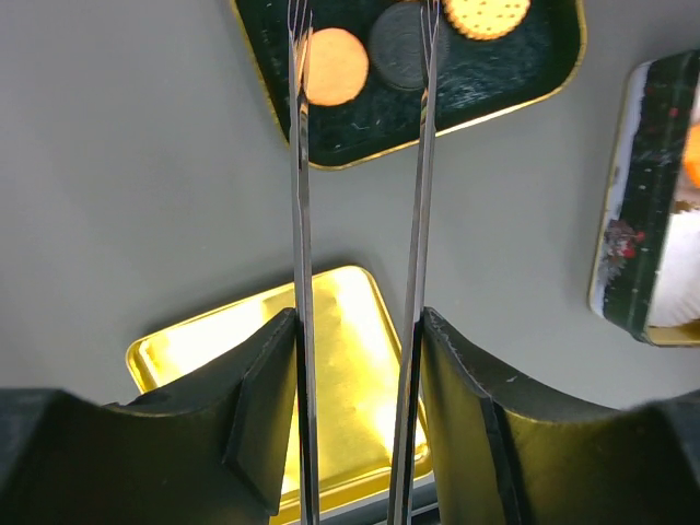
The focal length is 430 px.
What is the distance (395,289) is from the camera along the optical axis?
0.292m

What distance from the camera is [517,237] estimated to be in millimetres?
287

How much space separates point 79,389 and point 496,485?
12.71 inches

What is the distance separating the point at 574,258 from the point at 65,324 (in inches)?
13.80

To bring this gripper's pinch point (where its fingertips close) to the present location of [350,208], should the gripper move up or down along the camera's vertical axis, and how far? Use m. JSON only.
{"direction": "up", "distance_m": 0.055}

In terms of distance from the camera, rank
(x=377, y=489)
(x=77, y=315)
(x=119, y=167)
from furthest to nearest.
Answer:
(x=377, y=489) → (x=77, y=315) → (x=119, y=167)

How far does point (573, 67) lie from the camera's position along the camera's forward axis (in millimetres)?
242

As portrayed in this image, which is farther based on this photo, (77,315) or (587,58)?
(77,315)

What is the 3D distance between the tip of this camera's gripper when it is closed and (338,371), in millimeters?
166

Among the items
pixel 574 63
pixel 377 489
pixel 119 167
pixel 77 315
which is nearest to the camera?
pixel 574 63

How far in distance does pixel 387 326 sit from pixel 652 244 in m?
0.167

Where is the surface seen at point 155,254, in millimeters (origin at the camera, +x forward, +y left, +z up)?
(277, 130, 6)

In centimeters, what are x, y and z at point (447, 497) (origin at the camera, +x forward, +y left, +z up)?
(9.9, -2.2, -5.5)

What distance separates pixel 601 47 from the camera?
0.259 m

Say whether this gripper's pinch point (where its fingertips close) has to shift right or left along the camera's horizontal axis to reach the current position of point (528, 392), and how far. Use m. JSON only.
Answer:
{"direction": "right", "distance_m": 0.031}

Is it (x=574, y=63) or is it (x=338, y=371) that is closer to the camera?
(x=574, y=63)

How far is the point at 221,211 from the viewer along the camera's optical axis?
27.2 cm

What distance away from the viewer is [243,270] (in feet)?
0.928

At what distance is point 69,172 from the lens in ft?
0.858

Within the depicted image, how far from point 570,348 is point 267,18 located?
29.9 centimetres

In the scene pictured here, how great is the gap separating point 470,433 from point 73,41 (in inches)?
11.59

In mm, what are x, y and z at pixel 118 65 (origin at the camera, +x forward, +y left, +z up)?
(248, 139, 116)

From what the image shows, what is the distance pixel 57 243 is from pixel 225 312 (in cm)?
11.5

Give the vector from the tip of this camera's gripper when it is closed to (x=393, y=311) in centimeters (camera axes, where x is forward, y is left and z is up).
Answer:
(14.7, -2.5, -1.4)

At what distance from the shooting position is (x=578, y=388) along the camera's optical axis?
1.051ft

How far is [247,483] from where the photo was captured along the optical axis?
82mm
